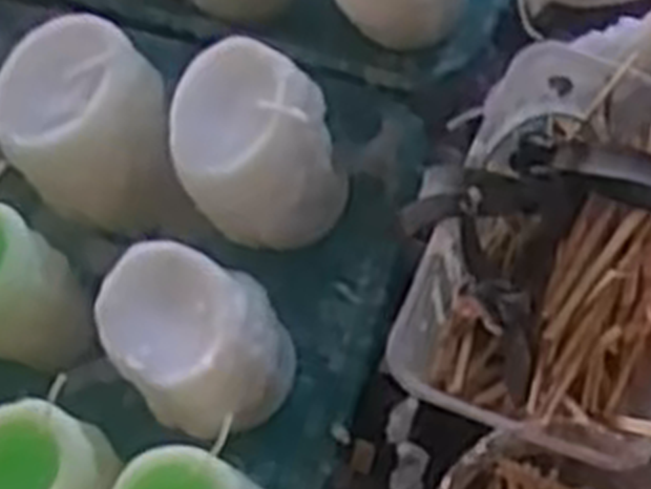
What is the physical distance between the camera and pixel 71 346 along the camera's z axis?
0.659 meters

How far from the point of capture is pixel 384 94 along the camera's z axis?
68.3 centimetres

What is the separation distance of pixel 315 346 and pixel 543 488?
0.515 ft

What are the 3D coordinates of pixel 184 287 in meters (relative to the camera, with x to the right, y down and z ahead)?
(-0.059, 0.018, 0.579)

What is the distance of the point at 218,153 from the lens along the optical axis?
0.589 meters

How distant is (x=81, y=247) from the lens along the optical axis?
68.8cm

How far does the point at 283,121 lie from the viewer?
1.950 ft

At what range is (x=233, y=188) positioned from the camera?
0.592m

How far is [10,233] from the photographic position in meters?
0.590

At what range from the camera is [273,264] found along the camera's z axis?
68.3cm

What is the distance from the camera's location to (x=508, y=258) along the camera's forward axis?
0.577m

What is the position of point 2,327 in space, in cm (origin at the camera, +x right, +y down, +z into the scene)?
(-14.0, 3.7, 61.2)

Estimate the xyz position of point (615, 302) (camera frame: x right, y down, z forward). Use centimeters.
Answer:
(12.2, 2.5, 54.8)
